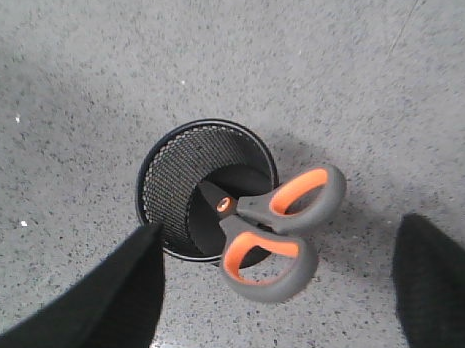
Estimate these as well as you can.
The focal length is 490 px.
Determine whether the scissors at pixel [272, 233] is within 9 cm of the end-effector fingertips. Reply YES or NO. NO
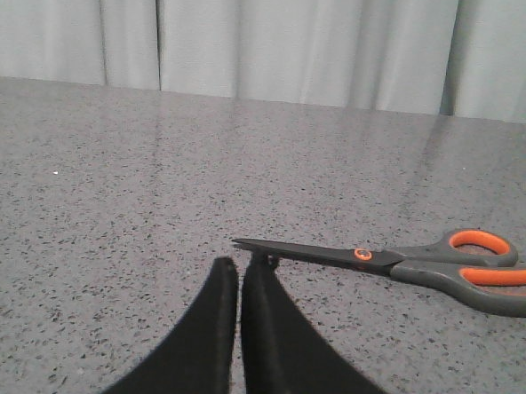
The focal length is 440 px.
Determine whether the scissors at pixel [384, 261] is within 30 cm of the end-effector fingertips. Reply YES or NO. YES
